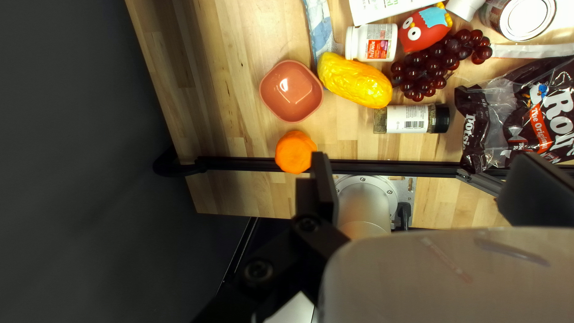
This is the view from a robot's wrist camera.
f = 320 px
Operator: To grasp the pink bowl, what opening width is needed? Report lengths in cm.
Robot: 9.2
